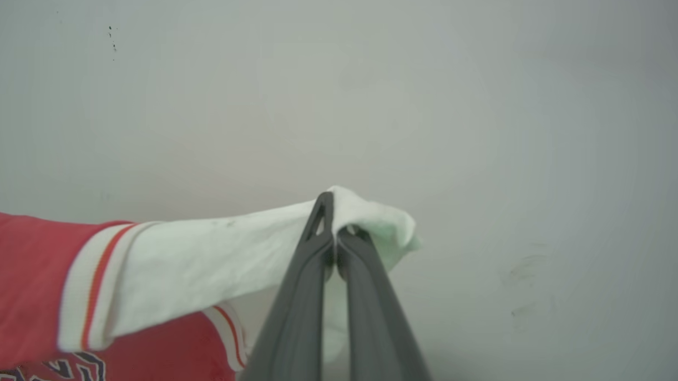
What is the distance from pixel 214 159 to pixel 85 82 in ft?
0.818

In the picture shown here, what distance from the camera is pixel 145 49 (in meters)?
0.399

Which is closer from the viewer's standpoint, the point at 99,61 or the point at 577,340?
the point at 99,61

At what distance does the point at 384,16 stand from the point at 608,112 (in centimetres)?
36.3

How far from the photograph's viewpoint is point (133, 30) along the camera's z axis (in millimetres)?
392

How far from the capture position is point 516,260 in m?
0.473

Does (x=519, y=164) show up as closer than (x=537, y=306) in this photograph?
Yes

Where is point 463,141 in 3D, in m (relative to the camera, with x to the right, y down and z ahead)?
(0.189, -0.075, 0.413)

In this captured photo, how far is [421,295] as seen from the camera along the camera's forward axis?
50.6 centimetres

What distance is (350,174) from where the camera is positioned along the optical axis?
0.436 metres

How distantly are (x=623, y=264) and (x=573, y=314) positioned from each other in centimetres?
12.6

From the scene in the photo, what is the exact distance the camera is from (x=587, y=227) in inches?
17.56

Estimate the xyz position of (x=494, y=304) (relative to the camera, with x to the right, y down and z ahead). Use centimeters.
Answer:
(28.9, 21.2, 50.6)

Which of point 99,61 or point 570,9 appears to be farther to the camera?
point 99,61

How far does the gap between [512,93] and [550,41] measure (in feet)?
0.274

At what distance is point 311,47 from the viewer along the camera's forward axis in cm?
38.8

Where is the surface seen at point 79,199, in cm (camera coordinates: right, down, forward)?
(-48.0, 1.7, 47.2)

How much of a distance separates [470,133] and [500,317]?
36.0cm

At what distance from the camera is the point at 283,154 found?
16.95 inches

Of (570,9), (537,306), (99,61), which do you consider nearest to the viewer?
(570,9)

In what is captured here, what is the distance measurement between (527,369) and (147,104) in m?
0.879

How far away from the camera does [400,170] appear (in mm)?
431

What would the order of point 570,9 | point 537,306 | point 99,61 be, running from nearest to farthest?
point 570,9
point 99,61
point 537,306
